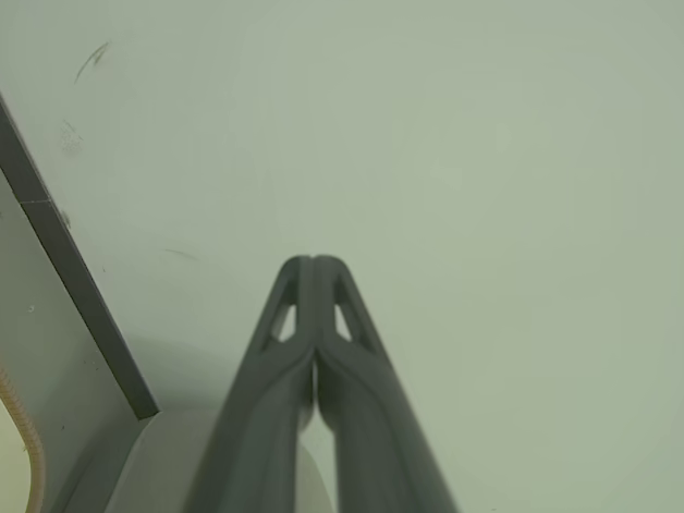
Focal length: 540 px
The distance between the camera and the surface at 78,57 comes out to 0.523 m.
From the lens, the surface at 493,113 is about 0.524 m away.
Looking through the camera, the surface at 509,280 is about 0.654 m away.
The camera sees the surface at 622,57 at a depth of 0.473 m.
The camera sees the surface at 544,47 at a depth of 0.477 m.
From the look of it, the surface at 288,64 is 0.509 m from the camera.
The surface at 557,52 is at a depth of 0.479 m.
